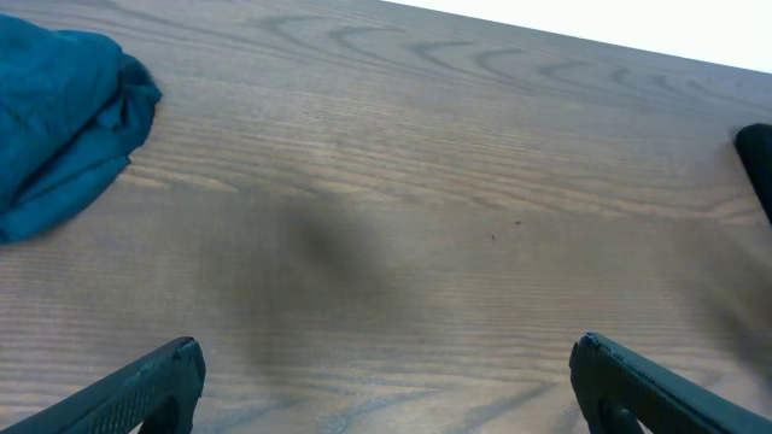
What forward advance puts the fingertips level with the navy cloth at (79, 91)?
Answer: Something like 23.2 centimeters.
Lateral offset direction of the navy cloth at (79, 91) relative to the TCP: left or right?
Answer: Left, no doubt.
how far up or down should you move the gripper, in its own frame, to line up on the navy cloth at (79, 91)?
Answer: It's 3.0 centimeters up.
